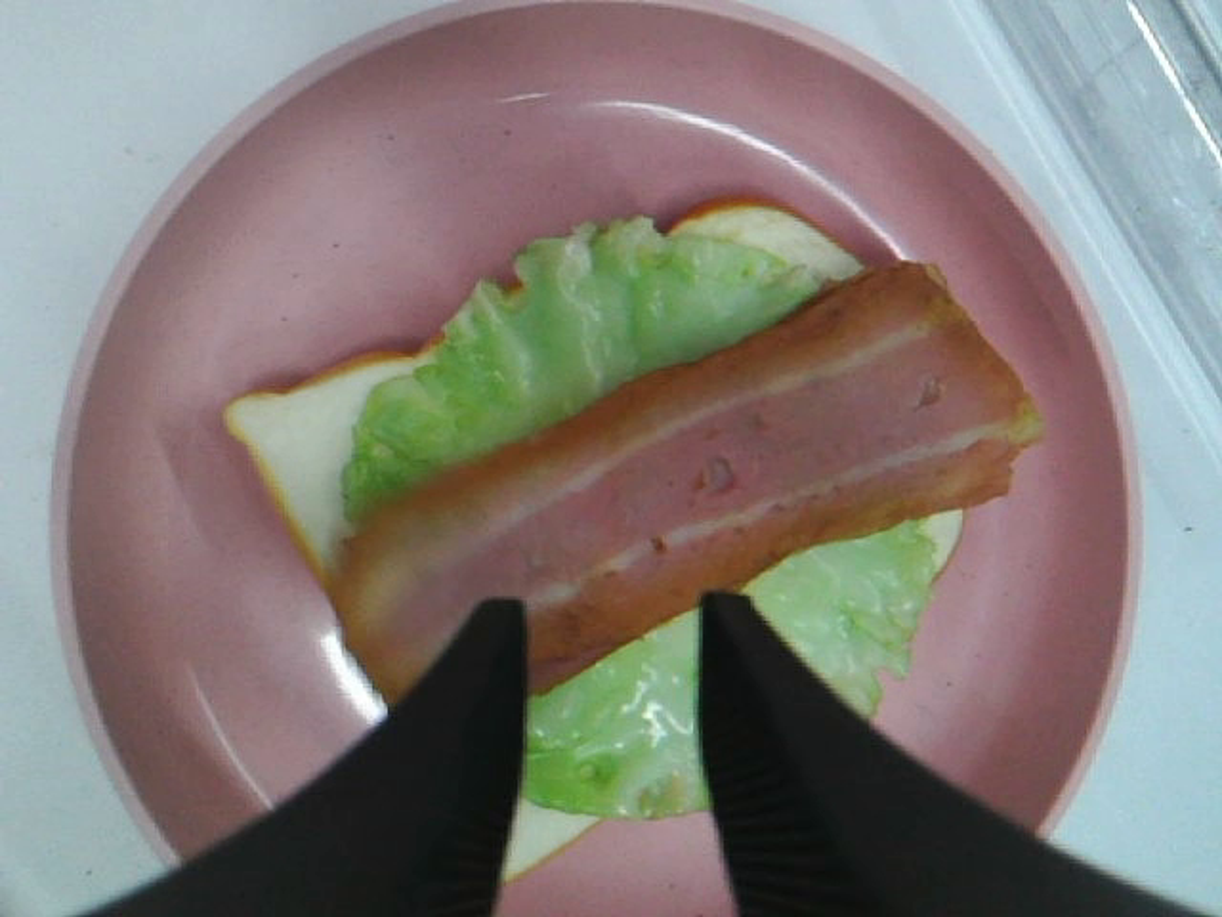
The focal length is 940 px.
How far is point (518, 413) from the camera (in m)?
0.181
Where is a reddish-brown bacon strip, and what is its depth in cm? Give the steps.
Position in the image: (863, 415)
Edges: (347, 631), (999, 356)
Apparent span = sqrt((999 - 347)^2 + (631 - 356)^2) = 708 px
Actual span: about 13.6 cm
Distance = focal length * actual span / apparent span = 940 * 13.6 / 708 = 18.1 cm
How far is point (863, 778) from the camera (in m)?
0.077
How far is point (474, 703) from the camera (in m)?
0.089
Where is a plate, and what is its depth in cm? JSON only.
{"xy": [461, 134], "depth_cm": 19.6}
